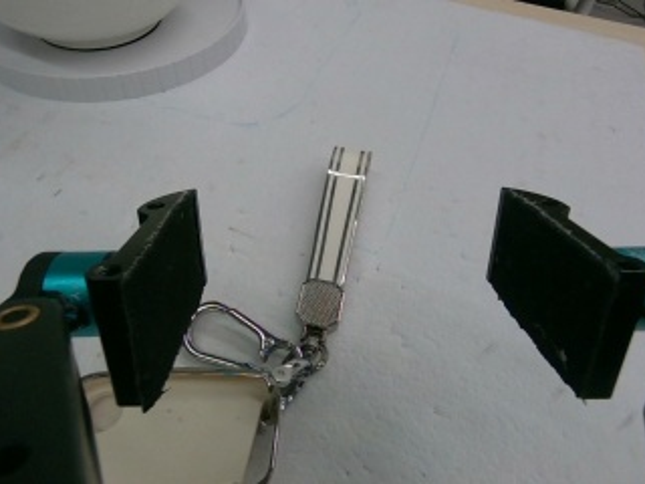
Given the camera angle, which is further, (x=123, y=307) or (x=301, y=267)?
(x=301, y=267)

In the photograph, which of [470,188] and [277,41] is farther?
[277,41]

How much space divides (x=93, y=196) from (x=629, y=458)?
0.23 metres

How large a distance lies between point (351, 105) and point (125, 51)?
133mm

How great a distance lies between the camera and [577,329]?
8.3 centimetres

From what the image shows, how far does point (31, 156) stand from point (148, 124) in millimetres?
58

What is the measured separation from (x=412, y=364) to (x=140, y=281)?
0.358ft

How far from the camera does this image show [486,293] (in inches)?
6.97

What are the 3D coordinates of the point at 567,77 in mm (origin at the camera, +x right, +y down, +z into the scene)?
(154, -103, 277)

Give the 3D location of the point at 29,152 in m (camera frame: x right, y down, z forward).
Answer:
(-0.146, -0.044, 0.212)

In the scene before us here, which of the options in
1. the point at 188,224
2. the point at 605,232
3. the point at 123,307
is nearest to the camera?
the point at 123,307

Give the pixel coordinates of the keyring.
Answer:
[289,349]

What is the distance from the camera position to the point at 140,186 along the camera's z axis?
7.96 inches

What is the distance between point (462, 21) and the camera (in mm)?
316

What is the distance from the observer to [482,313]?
17.1cm

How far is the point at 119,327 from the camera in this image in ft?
0.24

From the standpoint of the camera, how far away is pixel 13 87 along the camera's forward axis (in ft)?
0.79

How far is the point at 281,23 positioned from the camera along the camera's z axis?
0.30m
